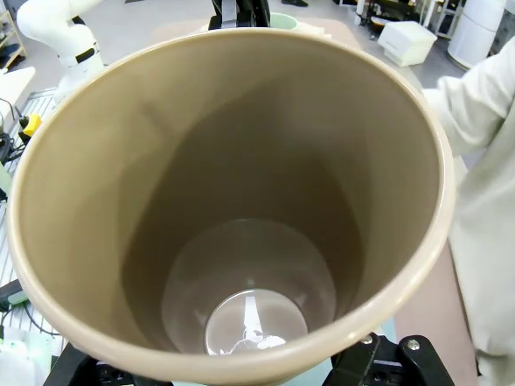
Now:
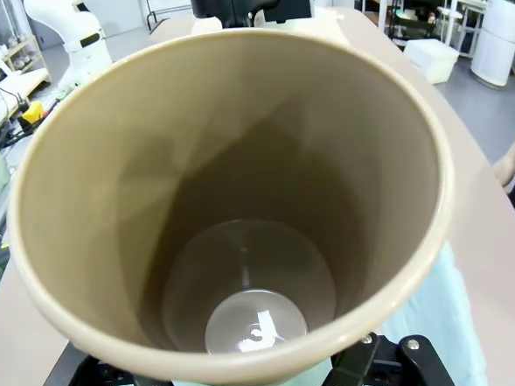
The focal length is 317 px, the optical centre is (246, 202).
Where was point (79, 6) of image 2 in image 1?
[73, 20]
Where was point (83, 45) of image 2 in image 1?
[79, 61]
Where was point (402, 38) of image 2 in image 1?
[381, 17]
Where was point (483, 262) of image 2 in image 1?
[421, 302]
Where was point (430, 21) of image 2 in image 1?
[411, 3]
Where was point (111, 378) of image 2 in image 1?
on the gripper
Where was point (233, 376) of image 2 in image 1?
on the gripper
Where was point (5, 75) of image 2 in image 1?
out of view
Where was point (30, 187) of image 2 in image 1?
on the gripper
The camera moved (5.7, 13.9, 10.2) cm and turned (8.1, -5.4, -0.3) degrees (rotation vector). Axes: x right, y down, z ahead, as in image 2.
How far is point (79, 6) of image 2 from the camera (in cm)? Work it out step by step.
Match in image 1: (73, 20)
Lens distortion: too large to triangulate
Depth ≈ 63.2 cm
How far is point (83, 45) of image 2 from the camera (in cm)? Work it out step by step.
Match in image 1: (79, 61)
Lens distortion: too large to triangulate
Depth ≈ 68.6 cm
